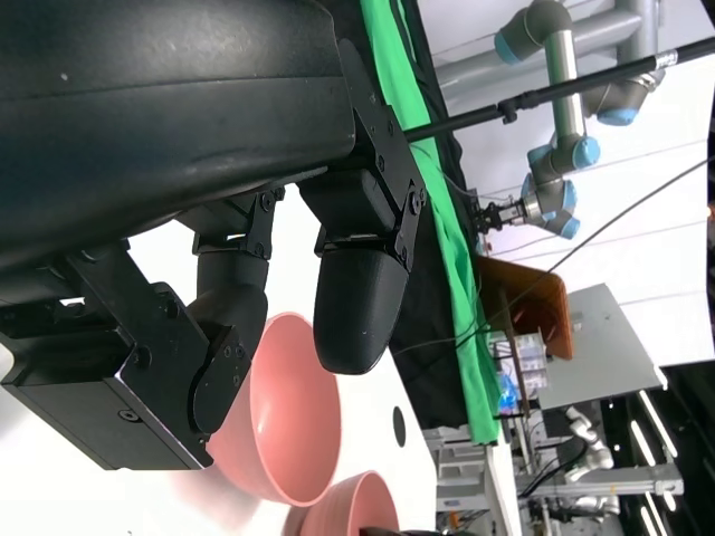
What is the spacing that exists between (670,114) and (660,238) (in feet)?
1.828

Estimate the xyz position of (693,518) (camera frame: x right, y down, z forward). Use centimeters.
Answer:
(308.4, 235.4, 411.4)

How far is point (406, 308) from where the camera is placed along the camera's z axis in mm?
956

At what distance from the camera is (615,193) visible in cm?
202.7

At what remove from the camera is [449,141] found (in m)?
1.304

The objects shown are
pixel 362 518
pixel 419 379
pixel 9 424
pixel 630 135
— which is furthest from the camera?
pixel 630 135

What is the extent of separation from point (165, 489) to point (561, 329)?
106.8cm

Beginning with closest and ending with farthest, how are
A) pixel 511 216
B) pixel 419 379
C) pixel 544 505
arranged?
pixel 419 379, pixel 511 216, pixel 544 505

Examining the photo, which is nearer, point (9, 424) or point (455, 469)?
point (9, 424)

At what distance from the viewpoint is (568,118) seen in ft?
4.081

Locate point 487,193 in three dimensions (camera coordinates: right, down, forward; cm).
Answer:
(58.2, -35.0, 208.4)

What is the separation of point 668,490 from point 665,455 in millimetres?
1982

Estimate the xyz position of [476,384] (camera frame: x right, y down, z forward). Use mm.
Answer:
(258, 268, 1014)

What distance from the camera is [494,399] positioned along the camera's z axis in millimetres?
1106

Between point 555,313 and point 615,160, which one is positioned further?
point 615,160

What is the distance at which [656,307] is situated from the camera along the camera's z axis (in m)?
2.189

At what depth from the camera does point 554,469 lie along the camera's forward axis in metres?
2.646

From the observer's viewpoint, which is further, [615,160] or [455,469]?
[455,469]

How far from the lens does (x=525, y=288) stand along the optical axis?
1.135m

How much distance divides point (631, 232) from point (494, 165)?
72.8 cm

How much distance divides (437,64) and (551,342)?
1498 millimetres

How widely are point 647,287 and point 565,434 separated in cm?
131.5

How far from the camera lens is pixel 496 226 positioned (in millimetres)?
1370
